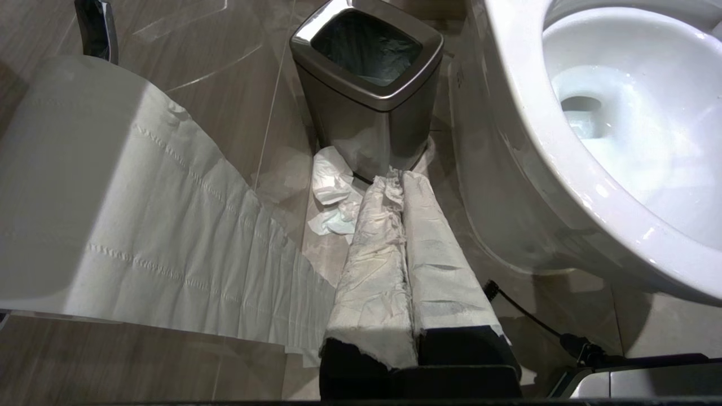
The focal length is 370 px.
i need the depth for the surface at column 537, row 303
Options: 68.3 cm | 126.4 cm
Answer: 68.3 cm
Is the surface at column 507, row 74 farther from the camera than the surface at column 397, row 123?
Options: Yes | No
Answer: No
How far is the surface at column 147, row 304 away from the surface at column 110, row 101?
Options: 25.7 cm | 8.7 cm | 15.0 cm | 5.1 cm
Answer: 8.7 cm
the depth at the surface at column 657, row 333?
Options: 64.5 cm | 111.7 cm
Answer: 64.5 cm
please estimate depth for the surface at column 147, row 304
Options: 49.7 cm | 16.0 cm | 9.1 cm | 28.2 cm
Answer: 16.0 cm
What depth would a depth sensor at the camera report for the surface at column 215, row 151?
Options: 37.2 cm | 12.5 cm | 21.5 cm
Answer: 21.5 cm
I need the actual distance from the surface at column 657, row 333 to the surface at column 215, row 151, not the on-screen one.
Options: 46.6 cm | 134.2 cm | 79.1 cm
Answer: 79.1 cm
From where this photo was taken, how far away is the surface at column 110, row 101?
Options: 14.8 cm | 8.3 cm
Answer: 14.8 cm
